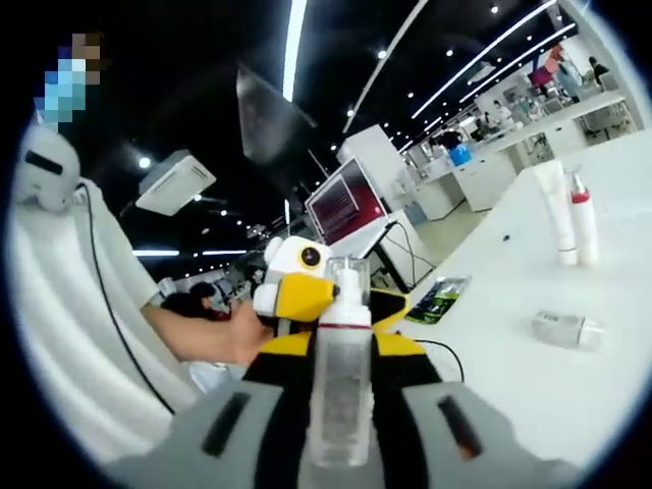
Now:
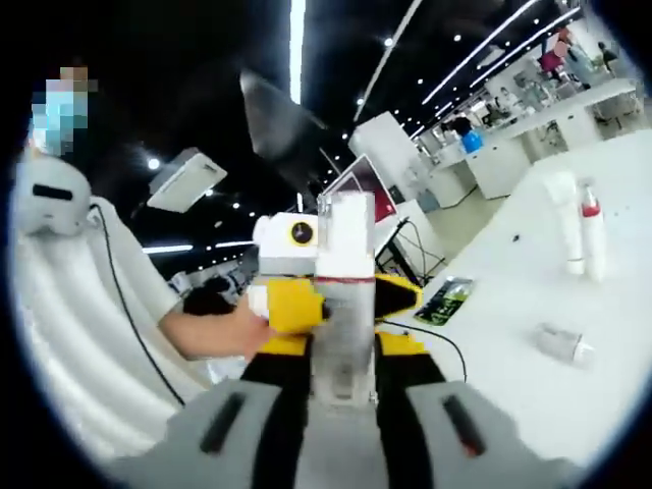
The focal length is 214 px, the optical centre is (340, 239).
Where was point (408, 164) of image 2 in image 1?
[395, 177]
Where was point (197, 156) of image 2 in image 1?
[187, 158]
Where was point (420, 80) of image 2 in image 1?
[410, 94]
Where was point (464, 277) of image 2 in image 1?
[455, 277]
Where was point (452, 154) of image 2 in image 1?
[440, 167]
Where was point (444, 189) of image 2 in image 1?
[431, 202]
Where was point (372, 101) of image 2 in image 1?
[362, 113]
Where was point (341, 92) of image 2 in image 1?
[332, 102]
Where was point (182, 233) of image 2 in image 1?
[170, 238]
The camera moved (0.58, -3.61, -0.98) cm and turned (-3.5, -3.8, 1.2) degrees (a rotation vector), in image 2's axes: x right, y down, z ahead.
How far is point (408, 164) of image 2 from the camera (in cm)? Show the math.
In image 1: (395, 177)
Lens distortion: small
Corrected for the turn = (395, 177) rotated by (3.5, 3.8, -1.2) degrees = (410, 160)
Shift in y = 160 - 164 = -4 px, too small to triangulate
Depth by eye: about 442.7 cm
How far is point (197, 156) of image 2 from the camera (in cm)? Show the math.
In image 1: (187, 158)
Lens distortion: too large to triangulate
Depth by eye: about 188.0 cm
